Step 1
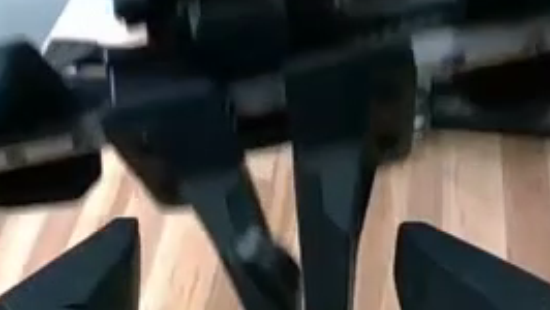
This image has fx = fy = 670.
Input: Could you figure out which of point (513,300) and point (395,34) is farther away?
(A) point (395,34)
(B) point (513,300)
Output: (A)
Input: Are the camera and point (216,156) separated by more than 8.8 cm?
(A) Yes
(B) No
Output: (A)
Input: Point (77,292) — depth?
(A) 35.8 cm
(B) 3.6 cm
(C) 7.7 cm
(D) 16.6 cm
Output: (C)
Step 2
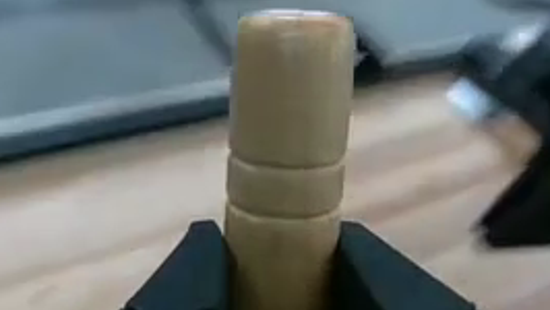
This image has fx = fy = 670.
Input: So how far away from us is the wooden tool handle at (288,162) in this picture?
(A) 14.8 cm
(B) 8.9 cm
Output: (B)
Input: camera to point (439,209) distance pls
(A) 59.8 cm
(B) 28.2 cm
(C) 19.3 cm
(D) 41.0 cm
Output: (A)
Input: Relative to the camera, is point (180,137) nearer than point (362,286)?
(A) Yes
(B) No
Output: (B)
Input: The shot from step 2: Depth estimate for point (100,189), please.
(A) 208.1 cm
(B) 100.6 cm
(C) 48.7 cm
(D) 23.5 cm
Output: (C)
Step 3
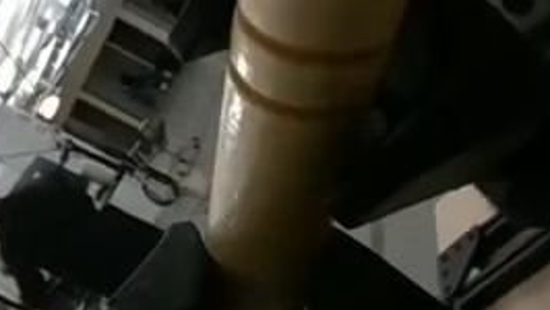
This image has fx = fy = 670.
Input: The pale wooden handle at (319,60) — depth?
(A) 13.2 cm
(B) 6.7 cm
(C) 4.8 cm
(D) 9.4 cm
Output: (B)
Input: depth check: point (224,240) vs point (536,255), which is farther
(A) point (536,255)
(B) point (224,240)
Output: (A)
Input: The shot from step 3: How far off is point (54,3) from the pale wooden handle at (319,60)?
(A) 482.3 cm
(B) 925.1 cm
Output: (A)
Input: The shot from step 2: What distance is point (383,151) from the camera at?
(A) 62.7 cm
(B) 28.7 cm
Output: (A)
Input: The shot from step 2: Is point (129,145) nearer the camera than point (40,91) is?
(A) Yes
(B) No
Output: (A)
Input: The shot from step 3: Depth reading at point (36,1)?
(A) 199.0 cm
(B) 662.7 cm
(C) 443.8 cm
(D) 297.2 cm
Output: (C)
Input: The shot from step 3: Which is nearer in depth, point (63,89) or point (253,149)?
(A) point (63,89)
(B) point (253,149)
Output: (B)
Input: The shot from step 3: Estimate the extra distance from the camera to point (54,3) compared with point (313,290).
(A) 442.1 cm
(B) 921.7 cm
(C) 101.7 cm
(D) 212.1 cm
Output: (A)
